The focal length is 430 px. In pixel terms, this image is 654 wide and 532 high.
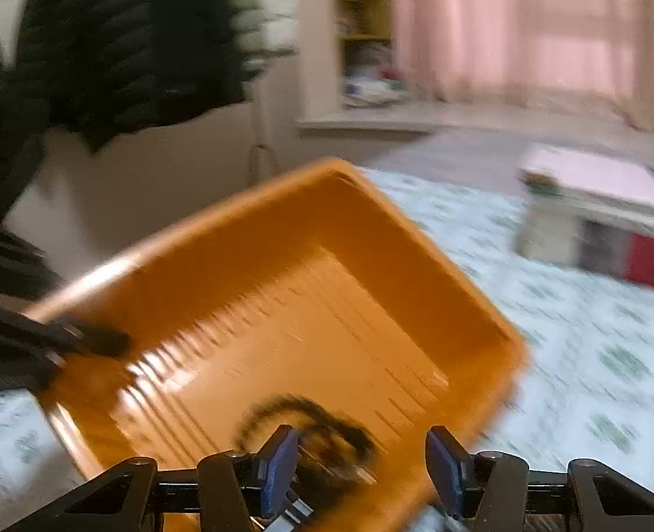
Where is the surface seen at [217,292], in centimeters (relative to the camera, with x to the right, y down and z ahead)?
(-7.6, 1.7, 29.4)

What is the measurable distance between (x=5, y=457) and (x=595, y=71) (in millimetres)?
2223

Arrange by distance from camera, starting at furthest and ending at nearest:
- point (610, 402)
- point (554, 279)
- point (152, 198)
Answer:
1. point (152, 198)
2. point (554, 279)
3. point (610, 402)

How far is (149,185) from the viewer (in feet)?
4.553

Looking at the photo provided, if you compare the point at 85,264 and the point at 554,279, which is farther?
the point at 85,264

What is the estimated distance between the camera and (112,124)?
0.874 metres

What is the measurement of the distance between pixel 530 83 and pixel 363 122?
0.883 metres

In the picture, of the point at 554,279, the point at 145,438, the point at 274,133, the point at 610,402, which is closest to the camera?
the point at 145,438

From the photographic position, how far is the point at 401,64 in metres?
2.061

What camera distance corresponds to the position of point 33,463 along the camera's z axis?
0.268 m

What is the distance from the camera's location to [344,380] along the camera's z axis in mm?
293

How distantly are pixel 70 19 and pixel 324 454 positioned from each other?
1.081m

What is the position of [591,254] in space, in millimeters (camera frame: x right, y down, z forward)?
(303, -23, 431)

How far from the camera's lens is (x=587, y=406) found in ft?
0.871

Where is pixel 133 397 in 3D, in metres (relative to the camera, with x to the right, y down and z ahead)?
(-0.123, 0.078, 0.242)

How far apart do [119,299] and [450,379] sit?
0.238 m

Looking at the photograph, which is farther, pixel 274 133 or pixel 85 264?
pixel 274 133

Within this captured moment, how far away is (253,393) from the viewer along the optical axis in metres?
0.268

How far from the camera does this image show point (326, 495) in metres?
0.215

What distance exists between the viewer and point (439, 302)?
303mm

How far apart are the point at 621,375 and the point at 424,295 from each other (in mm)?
182

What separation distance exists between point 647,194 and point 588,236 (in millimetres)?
92

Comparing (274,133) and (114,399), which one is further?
(274,133)
